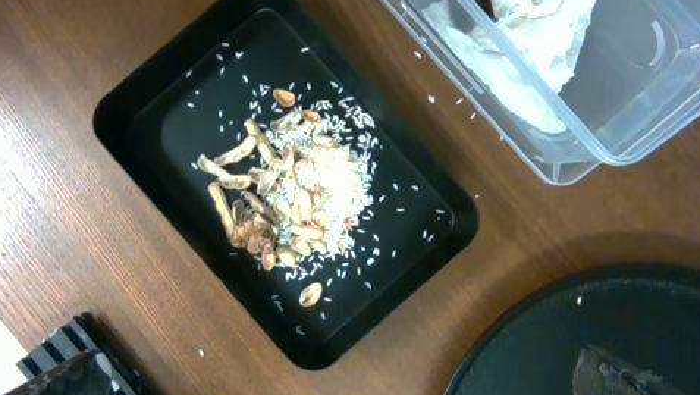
Looking through the camera, the surface at [278, 132] is about 0.406 m away.
The scene depth at the surface at [65, 256] is 0.400 m.
The distance between the lens and the surface at [642, 94] is 0.412 m.
From the surface at [420, 74] to the surface at [125, 9] it is 0.261 m.
